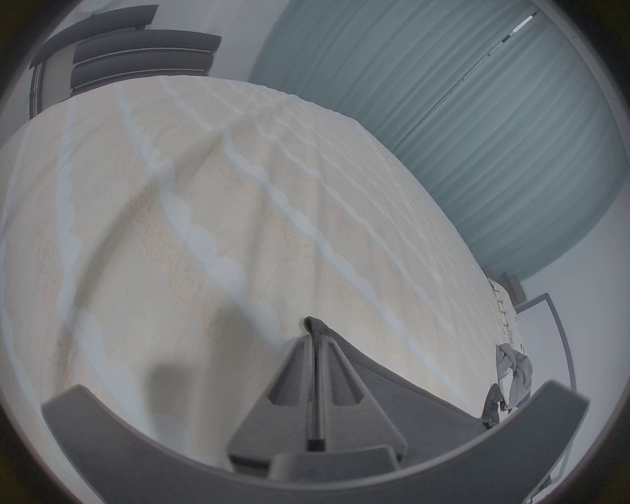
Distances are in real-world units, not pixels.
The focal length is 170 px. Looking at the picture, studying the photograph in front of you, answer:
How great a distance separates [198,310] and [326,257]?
9.7cm

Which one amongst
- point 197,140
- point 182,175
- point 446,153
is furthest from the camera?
point 446,153

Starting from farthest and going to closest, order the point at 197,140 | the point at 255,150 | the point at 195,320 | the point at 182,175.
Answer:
the point at 255,150 → the point at 197,140 → the point at 182,175 → the point at 195,320

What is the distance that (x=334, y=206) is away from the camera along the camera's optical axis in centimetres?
18.0

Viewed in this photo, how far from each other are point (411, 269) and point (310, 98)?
1.648 meters

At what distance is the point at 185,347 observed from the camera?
6.0cm

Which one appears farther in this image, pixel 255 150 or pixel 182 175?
pixel 255 150

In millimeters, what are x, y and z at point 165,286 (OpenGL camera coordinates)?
(-74, -17, -67)

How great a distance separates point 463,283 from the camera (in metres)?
0.365

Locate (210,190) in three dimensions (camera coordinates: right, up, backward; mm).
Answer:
(-75, 45, -108)

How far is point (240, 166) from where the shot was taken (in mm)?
136

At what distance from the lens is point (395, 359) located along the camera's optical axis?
0.395 feet

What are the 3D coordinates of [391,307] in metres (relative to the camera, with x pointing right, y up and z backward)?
(0.074, -0.052, -0.149)

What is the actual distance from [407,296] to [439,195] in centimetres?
134.2

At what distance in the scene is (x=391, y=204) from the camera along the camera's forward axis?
0.292 m

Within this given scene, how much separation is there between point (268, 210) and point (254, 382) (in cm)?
11.3

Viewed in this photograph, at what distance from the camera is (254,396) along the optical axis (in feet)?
0.212

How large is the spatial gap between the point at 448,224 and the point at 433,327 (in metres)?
0.738

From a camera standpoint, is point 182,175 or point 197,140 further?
point 197,140

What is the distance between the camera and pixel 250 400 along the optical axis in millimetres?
63

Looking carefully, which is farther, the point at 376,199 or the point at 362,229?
the point at 376,199

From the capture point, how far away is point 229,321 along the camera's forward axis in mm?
77

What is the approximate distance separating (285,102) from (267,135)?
260 millimetres
